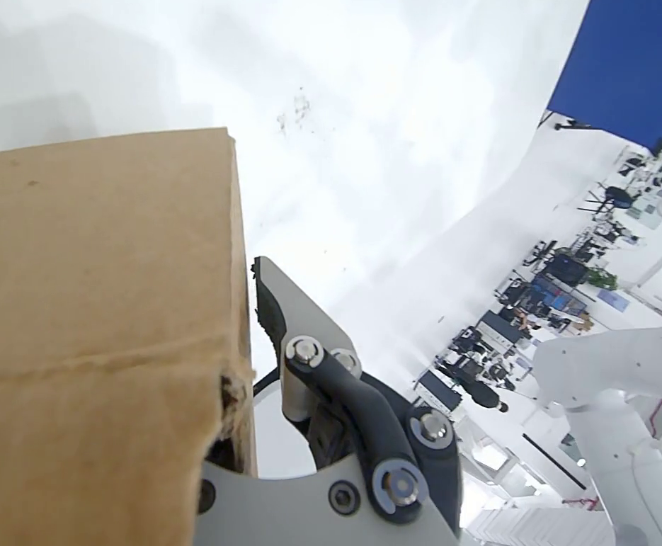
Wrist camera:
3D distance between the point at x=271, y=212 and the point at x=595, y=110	0.91 m.
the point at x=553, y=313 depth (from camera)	6.29 m.
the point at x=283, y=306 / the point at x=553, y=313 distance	7.25 m.
